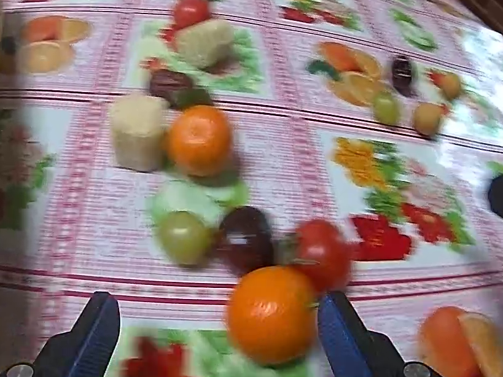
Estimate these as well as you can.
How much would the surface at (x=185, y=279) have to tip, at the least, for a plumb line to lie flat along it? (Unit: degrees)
90
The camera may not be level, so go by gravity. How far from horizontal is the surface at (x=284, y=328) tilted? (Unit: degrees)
35
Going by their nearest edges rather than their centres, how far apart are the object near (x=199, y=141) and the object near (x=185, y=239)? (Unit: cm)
2.7
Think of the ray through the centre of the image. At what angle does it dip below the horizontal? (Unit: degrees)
51
